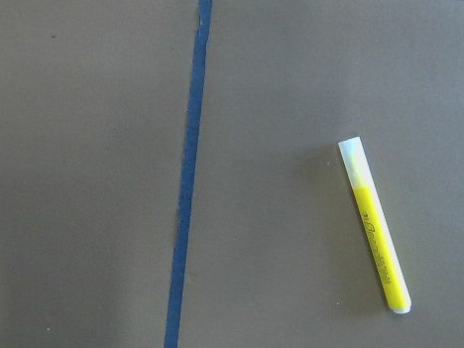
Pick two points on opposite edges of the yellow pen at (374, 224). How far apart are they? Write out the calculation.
Physical span ≈ 13.1 cm
Opposite edges: (348, 140), (402, 313)
Span in the image = sqrt((402 - 348)^2 + (313 - 140)^2) = 181 px
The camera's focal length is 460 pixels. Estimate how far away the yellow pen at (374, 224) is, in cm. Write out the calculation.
Depth = focal length * physical span / span in the image = 460 * 13.1 / 181 = 33.3 cm
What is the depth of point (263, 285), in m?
0.340
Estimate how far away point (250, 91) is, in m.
0.337
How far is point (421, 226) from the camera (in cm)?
33.8
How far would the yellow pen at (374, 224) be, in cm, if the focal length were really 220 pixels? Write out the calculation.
Depth = focal length * physical span / span in the image = 220 * 13.1 / 181 = 15.9 cm
